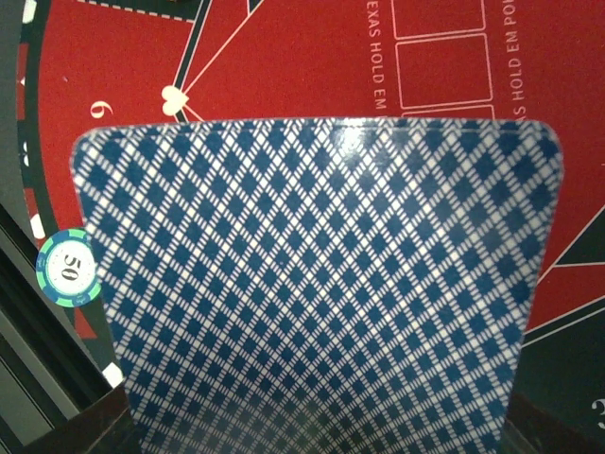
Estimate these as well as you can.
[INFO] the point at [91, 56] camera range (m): 0.210
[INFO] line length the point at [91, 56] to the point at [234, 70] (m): 0.086
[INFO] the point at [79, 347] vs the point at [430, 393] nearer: point at [430, 393]
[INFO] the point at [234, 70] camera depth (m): 0.200
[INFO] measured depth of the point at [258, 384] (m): 0.061
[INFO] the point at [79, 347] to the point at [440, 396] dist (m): 0.213
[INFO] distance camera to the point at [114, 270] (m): 0.056
